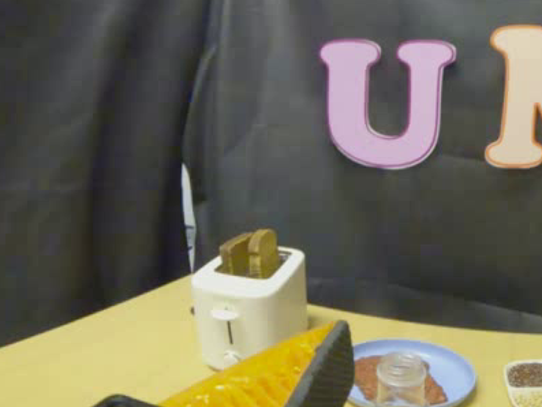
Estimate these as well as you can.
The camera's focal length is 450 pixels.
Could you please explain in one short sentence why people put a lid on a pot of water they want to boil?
A lid keeps heat in, so the water boils sooner.

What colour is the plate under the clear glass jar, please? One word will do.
Blue

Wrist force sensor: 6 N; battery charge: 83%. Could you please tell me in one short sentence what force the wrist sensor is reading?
The wrist force sensor is reading 6 N.

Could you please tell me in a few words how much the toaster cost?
Sorry, I can't tell its price.

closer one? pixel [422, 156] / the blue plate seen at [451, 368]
blue plate seen at [451, 368]

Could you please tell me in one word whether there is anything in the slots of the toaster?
Yes

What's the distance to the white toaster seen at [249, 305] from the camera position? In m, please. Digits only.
0.567

